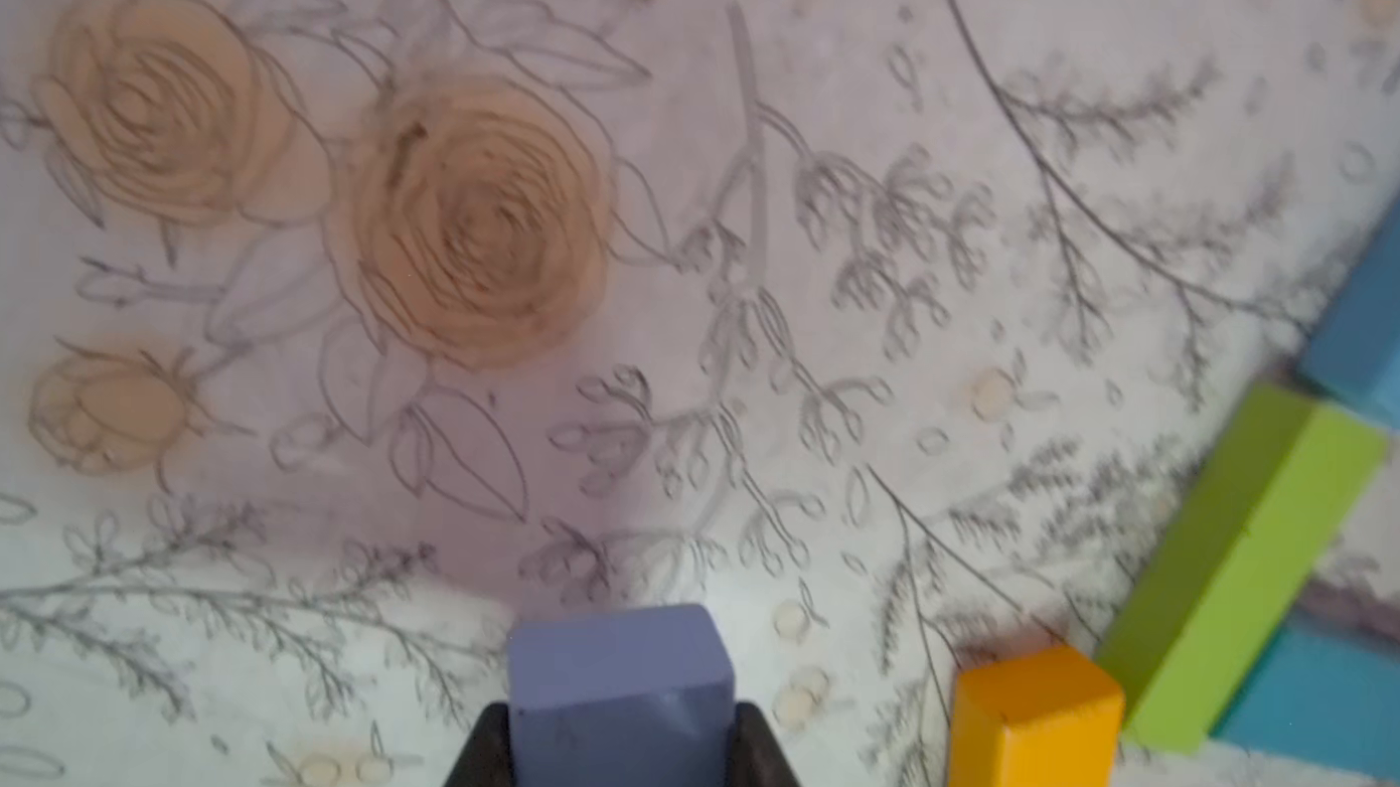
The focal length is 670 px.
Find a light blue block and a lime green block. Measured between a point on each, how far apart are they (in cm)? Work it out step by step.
Light blue block: pixel (1339, 702), depth ≈ 14.7 cm
Lime green block: pixel (1291, 463), depth ≈ 12.5 cm
Gap across the image ≈ 6.1 cm
Depth gap = 14.7 − 12.5 = 2.2 cm
Total distance = √(gap across the image² + depth gap²) = √(6.1² + 2.2²) = 6.5 cm
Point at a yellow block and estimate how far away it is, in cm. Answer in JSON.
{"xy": [1037, 711], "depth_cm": 13.0}
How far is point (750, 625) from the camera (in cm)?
12.1
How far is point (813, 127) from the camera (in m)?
0.10
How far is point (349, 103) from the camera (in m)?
0.09
